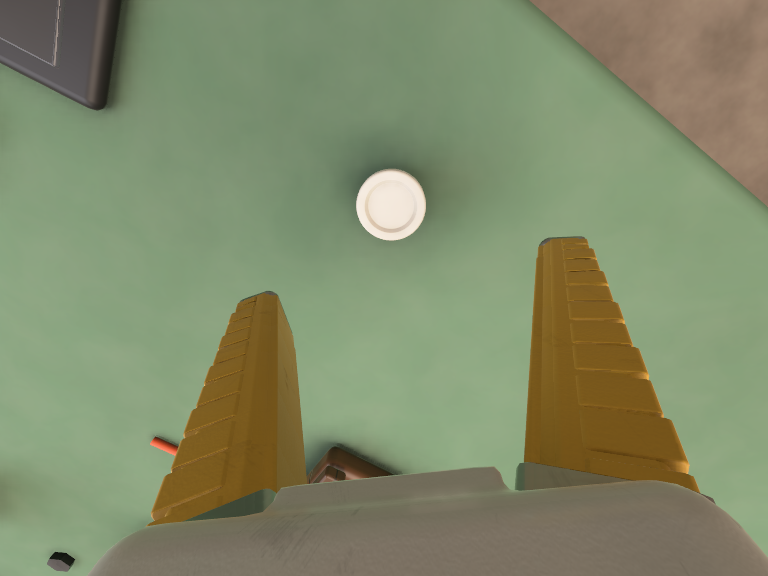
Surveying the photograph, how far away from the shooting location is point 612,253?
23.8 cm

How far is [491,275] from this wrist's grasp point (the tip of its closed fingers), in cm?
10.6

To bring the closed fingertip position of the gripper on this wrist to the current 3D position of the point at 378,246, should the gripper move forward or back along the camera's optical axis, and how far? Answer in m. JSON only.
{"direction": "forward", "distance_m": 0.077}

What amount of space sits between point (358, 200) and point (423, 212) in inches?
1.50

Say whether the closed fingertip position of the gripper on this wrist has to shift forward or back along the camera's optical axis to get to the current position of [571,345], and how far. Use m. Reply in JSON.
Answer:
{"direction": "back", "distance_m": 0.085}

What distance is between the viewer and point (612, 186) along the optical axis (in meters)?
0.220

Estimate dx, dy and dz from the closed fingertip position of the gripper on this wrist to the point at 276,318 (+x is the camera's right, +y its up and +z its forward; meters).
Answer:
(-0.055, -0.011, -0.027)

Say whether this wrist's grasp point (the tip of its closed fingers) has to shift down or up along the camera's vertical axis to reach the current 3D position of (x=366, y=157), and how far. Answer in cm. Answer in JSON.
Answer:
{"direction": "up", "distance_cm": 8.5}

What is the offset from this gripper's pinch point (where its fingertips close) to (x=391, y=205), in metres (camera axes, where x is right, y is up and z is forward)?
(-0.006, 0.050, 0.032)

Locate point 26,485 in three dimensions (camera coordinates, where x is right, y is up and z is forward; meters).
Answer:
(-0.397, -0.219, 0.383)

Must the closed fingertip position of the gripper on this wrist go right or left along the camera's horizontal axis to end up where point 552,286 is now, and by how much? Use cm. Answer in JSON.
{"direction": "right", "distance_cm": 4.4}

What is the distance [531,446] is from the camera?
0.208 feet

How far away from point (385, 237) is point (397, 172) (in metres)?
0.038

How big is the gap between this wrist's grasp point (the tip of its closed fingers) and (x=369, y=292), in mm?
95

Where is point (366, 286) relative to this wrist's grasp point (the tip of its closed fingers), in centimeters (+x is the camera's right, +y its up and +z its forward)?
(-2.4, 0.3, 9.1)

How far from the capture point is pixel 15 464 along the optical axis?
1.210 feet

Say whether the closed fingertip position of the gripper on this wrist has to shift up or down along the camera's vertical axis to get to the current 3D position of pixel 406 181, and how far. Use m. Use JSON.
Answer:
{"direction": "up", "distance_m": 0.061}

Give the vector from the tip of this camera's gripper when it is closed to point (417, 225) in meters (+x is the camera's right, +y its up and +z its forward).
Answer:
(0.009, 0.038, 0.034)

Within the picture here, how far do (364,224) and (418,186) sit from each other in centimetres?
3.8

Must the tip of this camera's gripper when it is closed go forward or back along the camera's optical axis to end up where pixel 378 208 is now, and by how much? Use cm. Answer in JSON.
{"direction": "forward", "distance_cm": 3.3}
